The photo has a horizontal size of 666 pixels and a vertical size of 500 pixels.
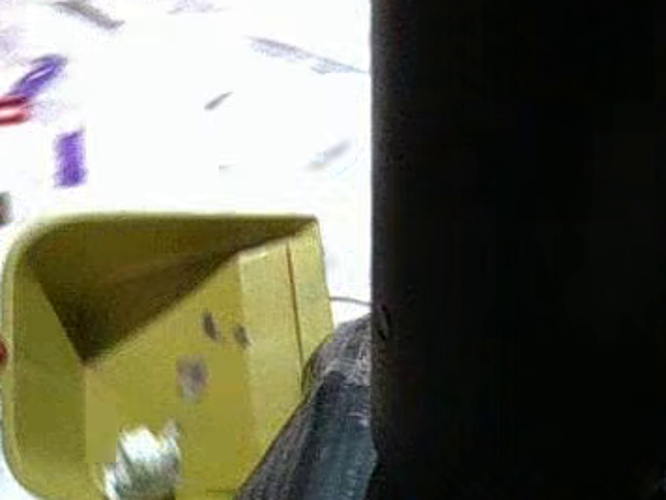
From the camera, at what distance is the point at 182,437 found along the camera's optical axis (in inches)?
26.73

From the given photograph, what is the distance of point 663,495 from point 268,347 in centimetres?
66.9

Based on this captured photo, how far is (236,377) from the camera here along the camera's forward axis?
0.707m

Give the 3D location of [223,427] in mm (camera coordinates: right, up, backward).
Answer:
(-98, -161, -690)

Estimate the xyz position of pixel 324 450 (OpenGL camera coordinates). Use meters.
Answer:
(-0.001, -0.017, -0.063)

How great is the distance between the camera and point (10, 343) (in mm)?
593

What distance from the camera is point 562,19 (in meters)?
0.054

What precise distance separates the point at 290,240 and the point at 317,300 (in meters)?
0.066

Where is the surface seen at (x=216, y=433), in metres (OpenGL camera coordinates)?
(-0.104, -0.166, -0.688)

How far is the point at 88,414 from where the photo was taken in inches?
26.65

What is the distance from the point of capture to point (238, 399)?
701 millimetres

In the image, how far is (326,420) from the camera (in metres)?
0.067

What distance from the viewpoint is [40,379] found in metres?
0.622

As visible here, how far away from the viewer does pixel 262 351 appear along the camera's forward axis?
71.7cm
